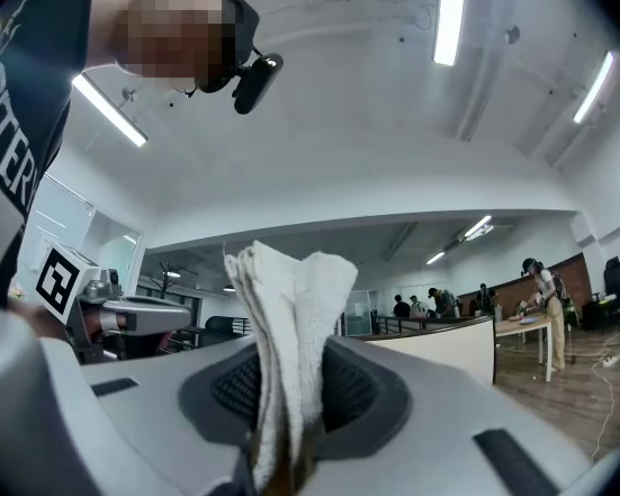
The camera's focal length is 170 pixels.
**Is the point at x=281, y=150 farther from the camera than the cloth at x=290, y=333, or is it the other way around?
(1) the cloth at x=290, y=333
(2) the point at x=281, y=150**
2

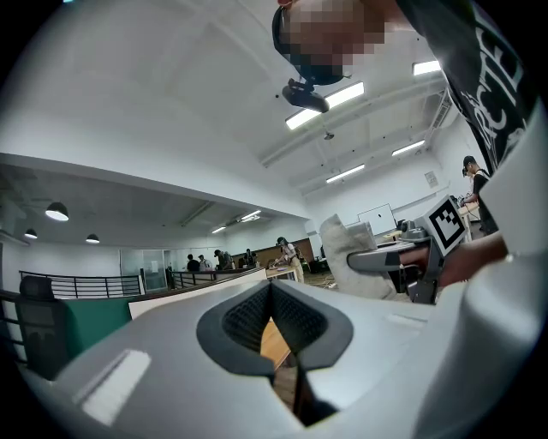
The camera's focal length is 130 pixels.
**Is the point at x=307, y=181 farther from the camera than the point at x=231, y=243, or is it the other way around?
(1) the point at x=307, y=181
(2) the point at x=231, y=243**
2

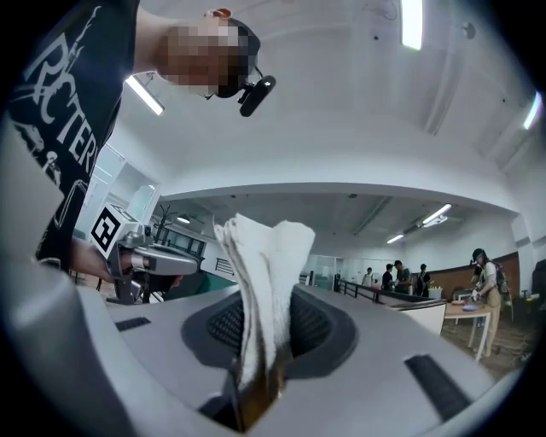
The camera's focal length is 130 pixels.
**Is the point at x=214, y=143 farther from the camera than the point at x=245, y=156, or is it the other way around?
(1) the point at x=214, y=143
(2) the point at x=245, y=156**
1

